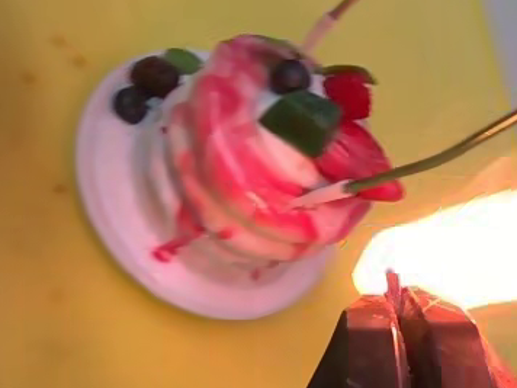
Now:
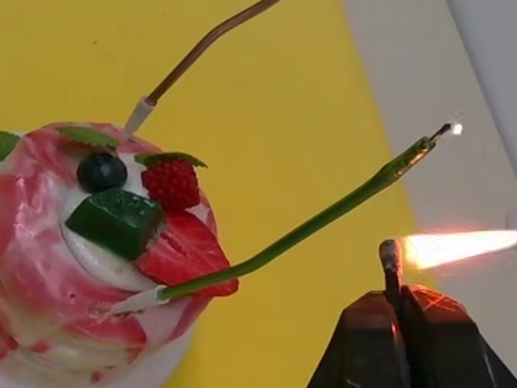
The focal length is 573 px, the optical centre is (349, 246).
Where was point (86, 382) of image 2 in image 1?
[247, 279]
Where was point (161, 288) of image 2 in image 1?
[344, 183]
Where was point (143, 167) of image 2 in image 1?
[323, 77]
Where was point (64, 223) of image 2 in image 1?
[257, 119]
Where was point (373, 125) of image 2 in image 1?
[496, 79]
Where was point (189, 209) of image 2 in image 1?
[358, 121]
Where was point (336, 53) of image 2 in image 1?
[463, 5]
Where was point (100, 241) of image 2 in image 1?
[288, 139]
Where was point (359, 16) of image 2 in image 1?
out of view
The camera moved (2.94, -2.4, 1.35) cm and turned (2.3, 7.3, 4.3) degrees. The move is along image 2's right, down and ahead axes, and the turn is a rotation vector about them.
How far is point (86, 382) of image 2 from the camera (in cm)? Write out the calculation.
In image 1: (247, 279)
Lens distortion: small
Corrected for the turn = (247, 279) rotated by (-2.3, -7.3, -4.3) degrees = (173, 314)
Parallax in x = 173 - 86 = 87 px
Pixels from centre = 173 - 349 = -176 px
Depth = (focal length × move right - pixels from centre × move ahead) / parallax = (573 × 2.94 - (-176) × 1.35) / 87 = (1684.62 - (-237.6)) / 87 = 1922.22 / 87 = 22.1 cm
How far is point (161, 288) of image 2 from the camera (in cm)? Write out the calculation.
In image 1: (344, 183)
Lens distortion: small
Corrected for the turn = (344, 183) rotated by (-2.3, -7.3, -4.3) degrees = (267, 209)
Parallax in x = 267 - 161 = 106 px
Pixels from centre = 267 - 349 = -82 px
Depth = (focal length × move right - pixels from centre × move ahead) / parallax = (573 × 2.94 - (-82) × 1.35) / 106 = (1684.62 - (-110.7)) / 106 = 1795.32 / 106 = 16.9 cm
